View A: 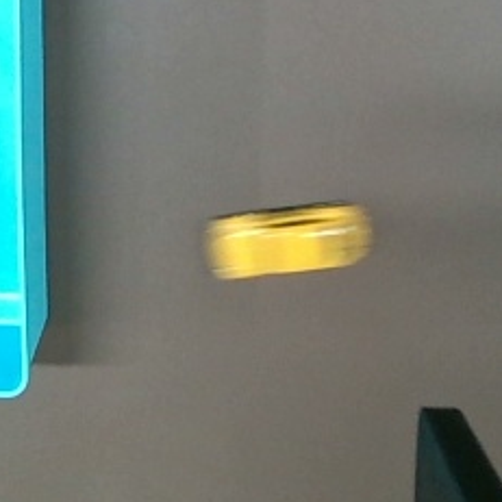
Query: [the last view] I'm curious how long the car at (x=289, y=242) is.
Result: 4.9 inches.
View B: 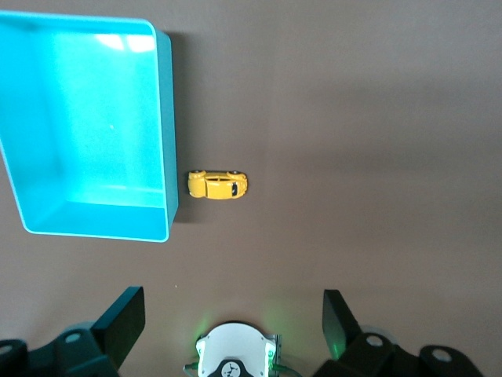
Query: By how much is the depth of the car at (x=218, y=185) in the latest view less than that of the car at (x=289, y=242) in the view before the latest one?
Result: 4.1 inches.
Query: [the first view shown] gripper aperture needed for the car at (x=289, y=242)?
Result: 2.0 inches.
